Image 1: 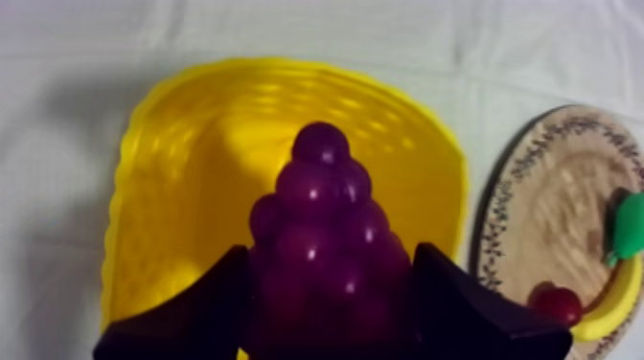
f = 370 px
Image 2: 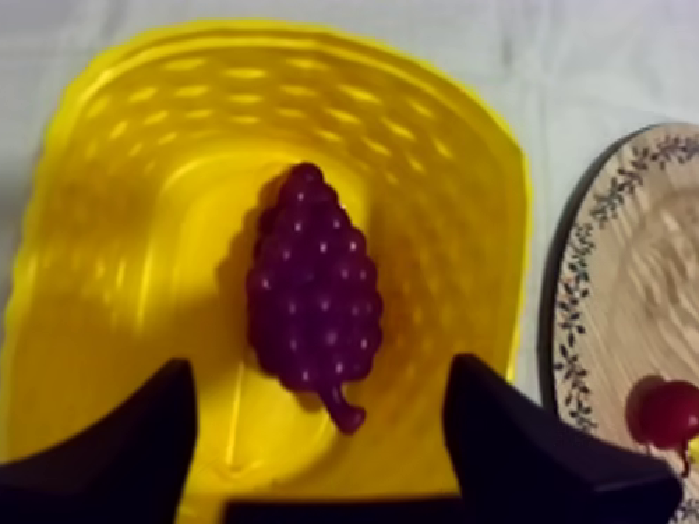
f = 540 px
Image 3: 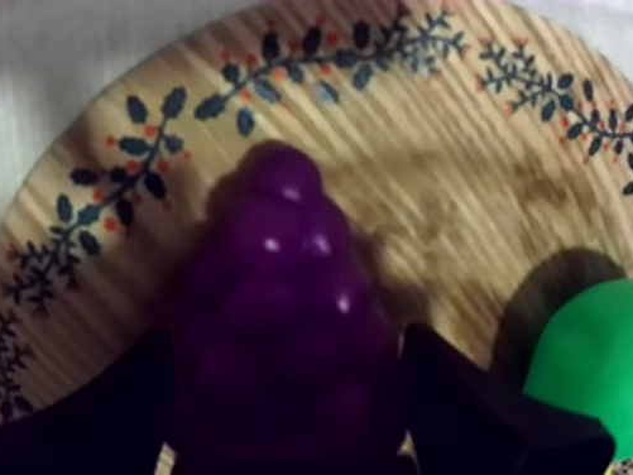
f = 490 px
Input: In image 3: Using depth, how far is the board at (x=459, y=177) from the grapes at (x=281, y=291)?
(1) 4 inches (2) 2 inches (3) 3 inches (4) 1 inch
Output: 3
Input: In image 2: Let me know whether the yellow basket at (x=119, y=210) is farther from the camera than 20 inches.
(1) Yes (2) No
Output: 2
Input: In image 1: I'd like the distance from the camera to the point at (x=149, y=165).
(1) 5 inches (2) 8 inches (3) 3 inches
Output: 2
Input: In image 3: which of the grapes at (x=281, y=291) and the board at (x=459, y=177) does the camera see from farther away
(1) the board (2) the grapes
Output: 1
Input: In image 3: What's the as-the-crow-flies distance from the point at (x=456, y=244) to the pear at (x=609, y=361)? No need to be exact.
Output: 3 inches
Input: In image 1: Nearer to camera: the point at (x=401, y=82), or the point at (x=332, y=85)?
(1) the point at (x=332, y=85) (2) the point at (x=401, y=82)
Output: 1
